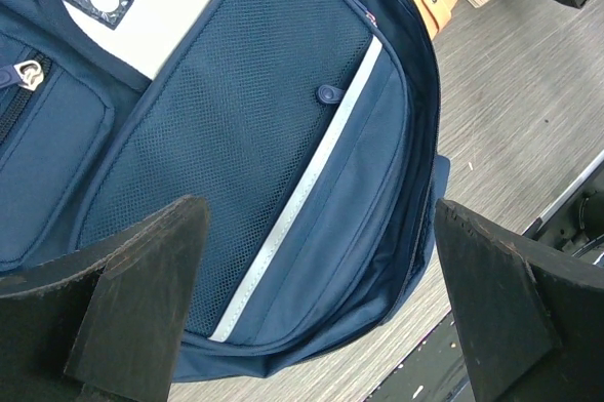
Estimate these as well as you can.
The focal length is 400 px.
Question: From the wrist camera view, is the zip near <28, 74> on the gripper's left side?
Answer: Yep.

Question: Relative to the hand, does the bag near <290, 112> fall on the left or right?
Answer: Confirmed: left.

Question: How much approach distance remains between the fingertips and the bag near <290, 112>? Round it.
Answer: 4 in or so.

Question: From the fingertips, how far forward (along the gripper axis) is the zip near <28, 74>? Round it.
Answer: Still 3 in.

